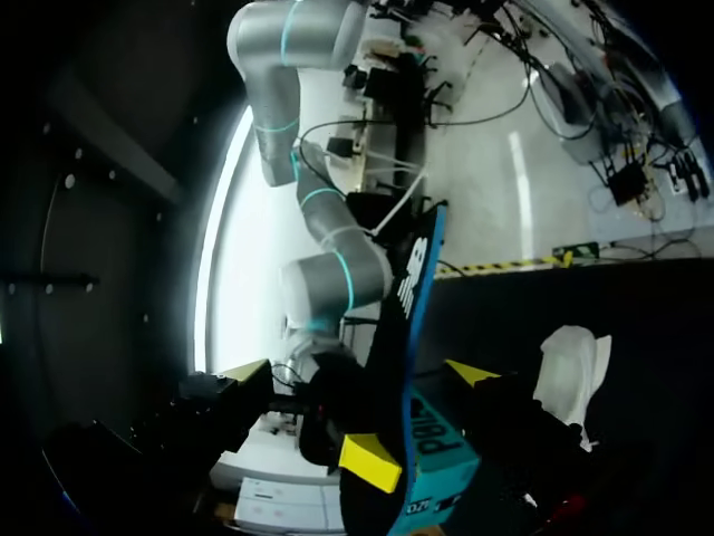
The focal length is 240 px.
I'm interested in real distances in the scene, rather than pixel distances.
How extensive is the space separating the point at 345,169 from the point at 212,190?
189.1 centimetres

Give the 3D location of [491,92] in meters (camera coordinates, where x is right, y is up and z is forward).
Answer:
(1.119, 1.527, 1.288)

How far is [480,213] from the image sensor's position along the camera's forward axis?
5.128ft

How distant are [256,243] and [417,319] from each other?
3151 mm

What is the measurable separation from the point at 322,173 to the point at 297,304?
0.337 meters

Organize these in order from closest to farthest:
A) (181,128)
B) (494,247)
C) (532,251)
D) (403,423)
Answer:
(403,423) → (532,251) → (494,247) → (181,128)

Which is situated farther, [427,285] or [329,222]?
[329,222]

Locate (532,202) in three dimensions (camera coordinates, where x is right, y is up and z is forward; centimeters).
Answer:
(102.2, 41.9, 105.5)

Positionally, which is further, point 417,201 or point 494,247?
point 417,201

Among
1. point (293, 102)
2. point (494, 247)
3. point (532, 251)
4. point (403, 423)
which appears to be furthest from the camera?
point (494, 247)

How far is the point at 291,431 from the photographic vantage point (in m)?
2.859

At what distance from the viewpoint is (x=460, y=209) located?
72.16 inches

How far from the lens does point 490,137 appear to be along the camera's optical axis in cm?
140.4

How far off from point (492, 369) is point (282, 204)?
10.179 feet

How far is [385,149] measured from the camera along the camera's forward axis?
331.6 centimetres

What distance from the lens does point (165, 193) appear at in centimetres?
187.5

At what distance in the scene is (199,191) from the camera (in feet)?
8.041

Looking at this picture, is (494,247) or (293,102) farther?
(494,247)

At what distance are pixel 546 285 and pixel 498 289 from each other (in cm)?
13.1

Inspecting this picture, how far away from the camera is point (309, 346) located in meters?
0.273

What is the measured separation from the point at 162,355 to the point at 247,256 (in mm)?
1873

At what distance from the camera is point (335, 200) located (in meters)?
0.449

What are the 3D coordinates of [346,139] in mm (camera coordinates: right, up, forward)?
(-162, 1901, 2928)
